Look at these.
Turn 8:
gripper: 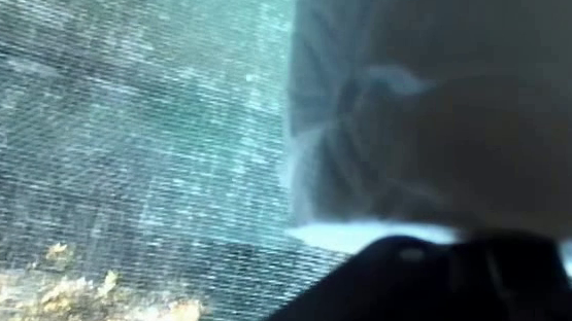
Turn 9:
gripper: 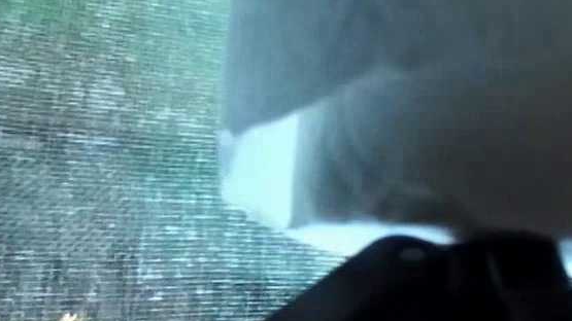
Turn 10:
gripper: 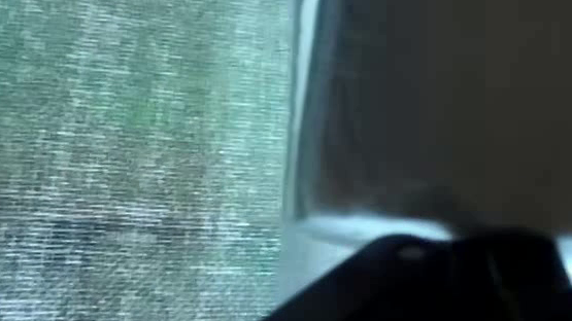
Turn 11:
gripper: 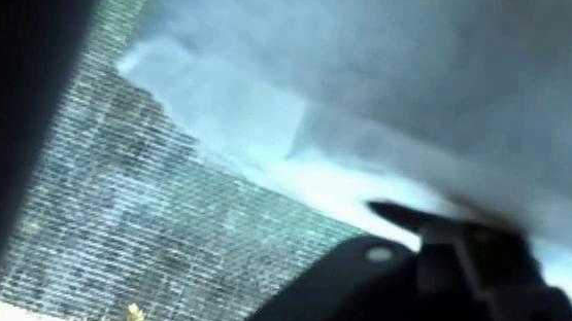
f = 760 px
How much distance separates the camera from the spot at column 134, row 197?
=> 0.240 metres
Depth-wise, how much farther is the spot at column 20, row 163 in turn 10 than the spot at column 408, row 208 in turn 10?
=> 0.137 metres
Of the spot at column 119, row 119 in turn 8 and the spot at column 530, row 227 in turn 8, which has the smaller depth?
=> the spot at column 530, row 227 in turn 8
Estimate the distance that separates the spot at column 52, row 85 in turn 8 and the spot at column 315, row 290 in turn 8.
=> 0.176 metres
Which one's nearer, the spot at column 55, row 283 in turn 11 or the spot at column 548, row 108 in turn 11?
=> the spot at column 548, row 108 in turn 11
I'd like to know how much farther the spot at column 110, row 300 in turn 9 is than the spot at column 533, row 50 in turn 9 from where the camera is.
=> 0.132 metres
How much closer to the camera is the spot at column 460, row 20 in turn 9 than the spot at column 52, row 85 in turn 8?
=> 0.143 metres
